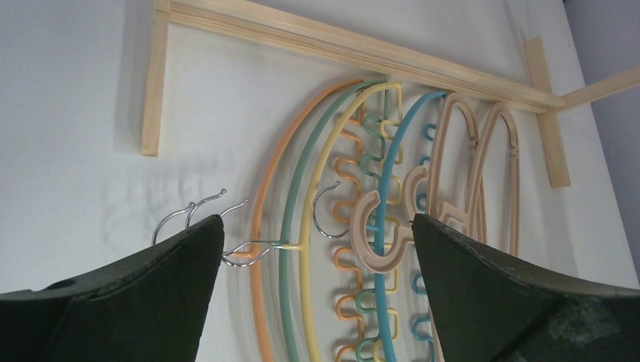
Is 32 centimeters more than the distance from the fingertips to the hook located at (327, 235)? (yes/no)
yes
